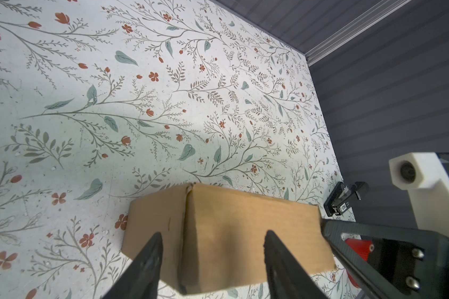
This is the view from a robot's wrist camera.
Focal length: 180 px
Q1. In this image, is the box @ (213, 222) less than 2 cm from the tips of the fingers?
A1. Yep.

